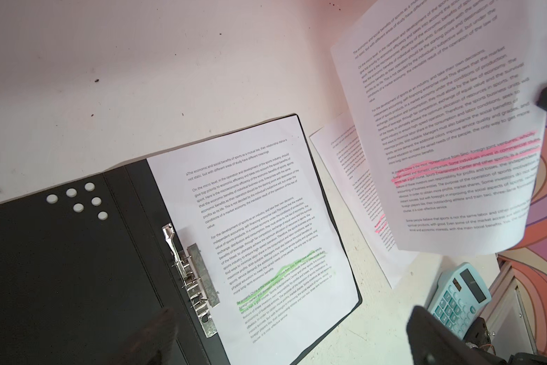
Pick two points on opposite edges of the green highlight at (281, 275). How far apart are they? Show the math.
Real size ≈ 12.7 cm
Edges: (239, 308), (315, 251)
Apparent size = √((315 - 239)² + (308 - 251)²) = 95 px
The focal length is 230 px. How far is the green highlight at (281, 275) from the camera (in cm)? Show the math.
Depth = focal length · real size / apparent size = 230 · 12.7 / 95 = 30.7 cm
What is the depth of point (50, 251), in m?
0.219
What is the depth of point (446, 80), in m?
0.238
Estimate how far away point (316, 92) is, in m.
0.380
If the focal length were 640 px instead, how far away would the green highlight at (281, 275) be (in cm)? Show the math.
Depth = focal length · real size / apparent size = 640 · 12.7 / 95 = 85.6 cm
